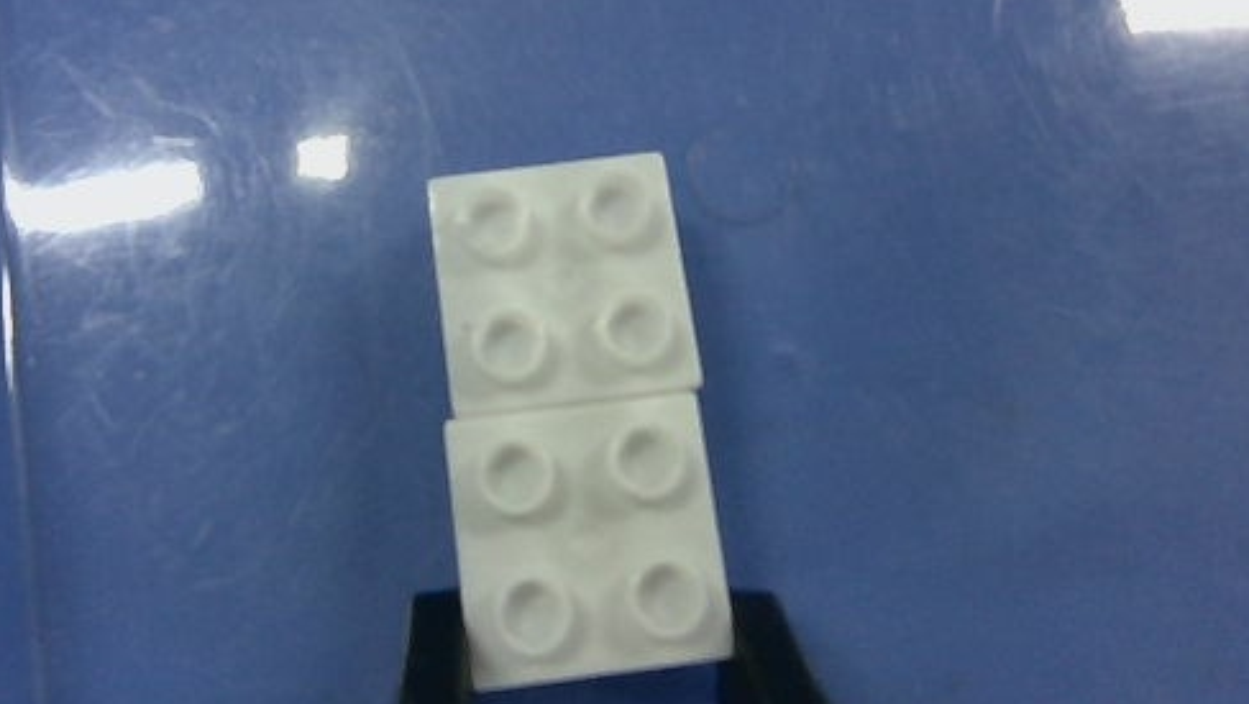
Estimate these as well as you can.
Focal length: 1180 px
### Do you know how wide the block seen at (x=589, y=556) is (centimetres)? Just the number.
3.1

